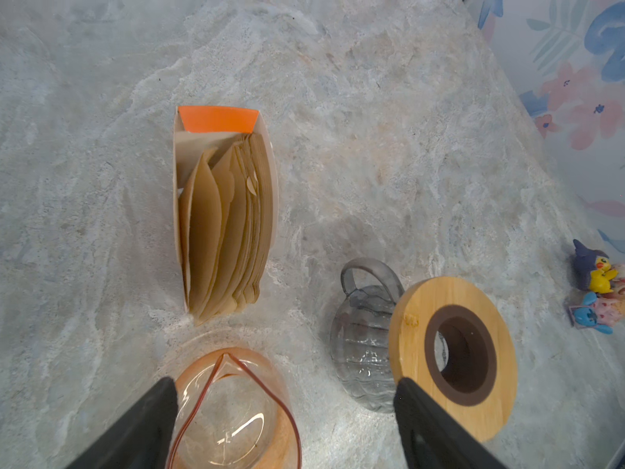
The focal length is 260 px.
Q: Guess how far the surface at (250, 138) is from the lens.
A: 0.187 m
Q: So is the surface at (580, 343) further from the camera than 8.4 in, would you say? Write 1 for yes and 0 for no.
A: 1
